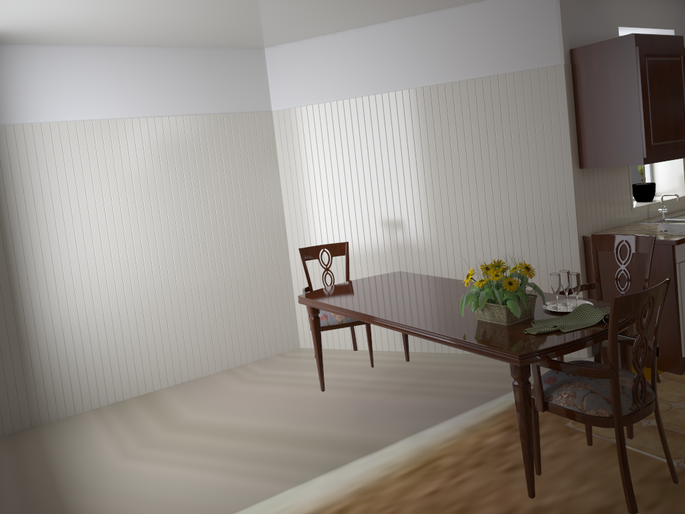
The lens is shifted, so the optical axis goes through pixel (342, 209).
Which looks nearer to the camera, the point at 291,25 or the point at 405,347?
the point at 405,347

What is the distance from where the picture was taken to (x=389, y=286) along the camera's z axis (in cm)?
330

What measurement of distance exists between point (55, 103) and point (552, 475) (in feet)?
11.9

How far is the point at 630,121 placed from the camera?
3568 mm

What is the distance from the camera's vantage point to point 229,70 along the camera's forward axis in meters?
4.56

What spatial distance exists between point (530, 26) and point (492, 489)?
2.81 m

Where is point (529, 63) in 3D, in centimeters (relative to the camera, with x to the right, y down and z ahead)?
(123, -97, 390)

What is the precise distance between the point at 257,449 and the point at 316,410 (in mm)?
520

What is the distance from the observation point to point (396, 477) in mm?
2742

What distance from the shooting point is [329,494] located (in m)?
2.66

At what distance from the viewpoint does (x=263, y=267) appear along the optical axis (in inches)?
185

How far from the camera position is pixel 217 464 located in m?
3.06

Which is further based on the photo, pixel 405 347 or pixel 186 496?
pixel 405 347

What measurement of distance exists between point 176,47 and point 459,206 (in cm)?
236

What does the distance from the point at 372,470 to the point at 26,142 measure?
2916mm

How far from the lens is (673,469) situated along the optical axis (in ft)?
6.93

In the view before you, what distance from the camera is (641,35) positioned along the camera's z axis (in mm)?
3519

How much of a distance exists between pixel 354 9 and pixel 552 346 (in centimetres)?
259

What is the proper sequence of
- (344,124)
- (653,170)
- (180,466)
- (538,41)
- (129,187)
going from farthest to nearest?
(653,170) → (344,124) → (129,187) → (538,41) → (180,466)

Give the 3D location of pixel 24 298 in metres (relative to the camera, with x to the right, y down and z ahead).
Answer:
(-2.04, 0.57, 3.80)

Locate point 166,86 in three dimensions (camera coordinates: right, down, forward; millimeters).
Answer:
(-1280, -898, 4294)

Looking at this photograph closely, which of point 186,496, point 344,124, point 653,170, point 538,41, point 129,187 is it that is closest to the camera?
point 186,496

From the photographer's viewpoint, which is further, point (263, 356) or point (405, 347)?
point (263, 356)
